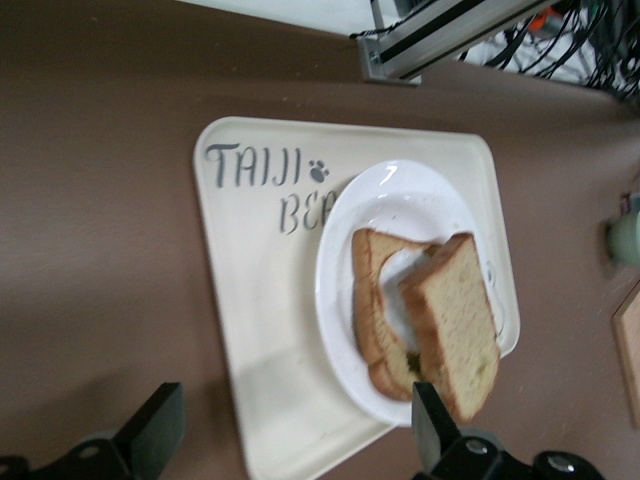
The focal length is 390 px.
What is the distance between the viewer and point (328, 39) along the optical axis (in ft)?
1.15

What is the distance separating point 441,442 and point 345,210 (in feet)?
0.72

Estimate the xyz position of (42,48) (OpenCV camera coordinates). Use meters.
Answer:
(-0.158, -0.110, 0.217)

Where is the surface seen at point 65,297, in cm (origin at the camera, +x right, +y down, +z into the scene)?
(-14.3, 2.9, 21.3)

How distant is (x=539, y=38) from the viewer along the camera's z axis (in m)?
0.63

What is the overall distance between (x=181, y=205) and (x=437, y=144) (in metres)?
0.30

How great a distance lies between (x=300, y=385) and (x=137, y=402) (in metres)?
0.12

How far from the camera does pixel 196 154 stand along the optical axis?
261 millimetres

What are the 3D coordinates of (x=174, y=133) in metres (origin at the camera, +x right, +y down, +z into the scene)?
(-0.099, -0.074, 0.257)

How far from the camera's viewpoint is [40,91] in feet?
0.70

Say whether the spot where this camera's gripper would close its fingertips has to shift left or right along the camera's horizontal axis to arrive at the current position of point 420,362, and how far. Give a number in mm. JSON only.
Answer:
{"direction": "right", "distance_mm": 87}

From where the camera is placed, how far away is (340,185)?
339mm

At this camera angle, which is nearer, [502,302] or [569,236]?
[502,302]

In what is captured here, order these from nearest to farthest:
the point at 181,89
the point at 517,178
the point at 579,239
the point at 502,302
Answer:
1. the point at 181,89
2. the point at 502,302
3. the point at 517,178
4. the point at 579,239

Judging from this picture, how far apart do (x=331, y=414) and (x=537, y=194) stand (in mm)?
469

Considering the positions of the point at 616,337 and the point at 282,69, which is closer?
the point at 282,69

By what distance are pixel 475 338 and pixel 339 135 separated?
214 millimetres

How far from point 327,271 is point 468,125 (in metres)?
0.31

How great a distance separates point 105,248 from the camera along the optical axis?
22.7 cm

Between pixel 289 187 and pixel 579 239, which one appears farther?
pixel 579 239

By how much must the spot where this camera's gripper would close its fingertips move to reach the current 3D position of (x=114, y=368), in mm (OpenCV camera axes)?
(-111, 10, 59)

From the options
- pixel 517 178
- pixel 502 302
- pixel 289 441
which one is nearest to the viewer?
pixel 289 441

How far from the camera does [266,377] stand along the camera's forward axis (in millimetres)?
280

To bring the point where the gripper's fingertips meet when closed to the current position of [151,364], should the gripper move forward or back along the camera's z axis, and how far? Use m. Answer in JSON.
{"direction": "forward", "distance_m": 0.071}

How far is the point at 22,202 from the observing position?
20.4cm

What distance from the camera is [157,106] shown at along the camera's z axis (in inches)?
9.92

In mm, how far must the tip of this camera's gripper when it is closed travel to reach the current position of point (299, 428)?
149
